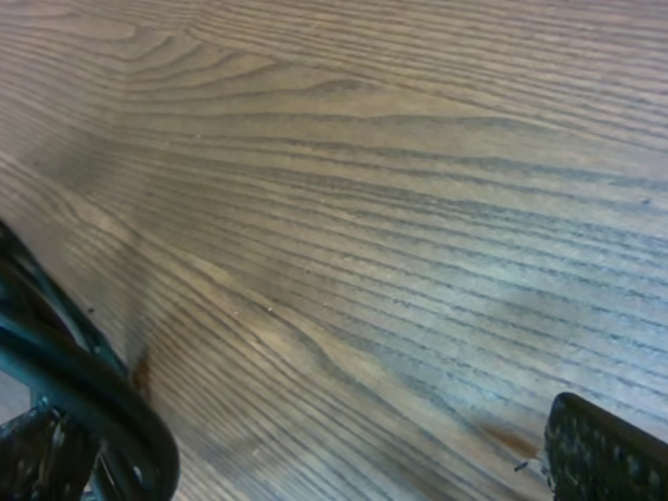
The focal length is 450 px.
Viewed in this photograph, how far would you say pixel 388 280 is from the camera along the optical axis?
199 millimetres

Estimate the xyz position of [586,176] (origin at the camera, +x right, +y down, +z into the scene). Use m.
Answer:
(0.100, -0.029, 0.178)

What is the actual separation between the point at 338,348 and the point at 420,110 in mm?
117

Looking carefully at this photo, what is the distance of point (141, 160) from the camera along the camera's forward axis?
278mm

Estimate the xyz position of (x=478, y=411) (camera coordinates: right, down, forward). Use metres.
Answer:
(0.055, 0.062, 0.173)

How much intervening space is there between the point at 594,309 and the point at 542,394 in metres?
0.037

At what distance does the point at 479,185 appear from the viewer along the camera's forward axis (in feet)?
0.634

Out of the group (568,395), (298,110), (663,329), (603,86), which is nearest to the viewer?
(568,395)

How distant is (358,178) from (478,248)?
65mm

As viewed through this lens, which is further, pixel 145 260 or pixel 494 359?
pixel 145 260

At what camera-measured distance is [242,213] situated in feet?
0.781

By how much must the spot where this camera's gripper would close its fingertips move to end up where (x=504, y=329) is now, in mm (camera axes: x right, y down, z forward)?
(67, -4, 81)

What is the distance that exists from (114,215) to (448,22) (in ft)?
0.713

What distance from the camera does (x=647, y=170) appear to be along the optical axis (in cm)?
17.0

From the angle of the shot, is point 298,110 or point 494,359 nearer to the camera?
point 494,359

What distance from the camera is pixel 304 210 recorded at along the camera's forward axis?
0.224 m

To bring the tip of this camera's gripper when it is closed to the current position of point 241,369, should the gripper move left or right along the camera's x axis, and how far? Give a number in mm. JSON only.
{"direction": "left", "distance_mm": 43}

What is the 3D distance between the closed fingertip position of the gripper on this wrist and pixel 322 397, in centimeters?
10.7

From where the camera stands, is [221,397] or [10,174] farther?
[10,174]

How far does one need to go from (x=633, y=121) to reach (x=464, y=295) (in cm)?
9.5

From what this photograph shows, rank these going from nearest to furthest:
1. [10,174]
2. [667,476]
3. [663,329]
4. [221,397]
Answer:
[667,476] < [663,329] < [221,397] < [10,174]

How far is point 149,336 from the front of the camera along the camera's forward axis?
24.3cm

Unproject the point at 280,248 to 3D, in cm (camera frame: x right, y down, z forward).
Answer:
(-2.6, -0.1, 22.4)

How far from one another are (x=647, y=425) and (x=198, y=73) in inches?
11.14

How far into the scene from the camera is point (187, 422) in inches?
8.71

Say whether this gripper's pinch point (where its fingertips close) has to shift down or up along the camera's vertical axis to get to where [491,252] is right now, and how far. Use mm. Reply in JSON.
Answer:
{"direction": "up", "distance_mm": 34}

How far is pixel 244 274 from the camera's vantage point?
22.9 centimetres
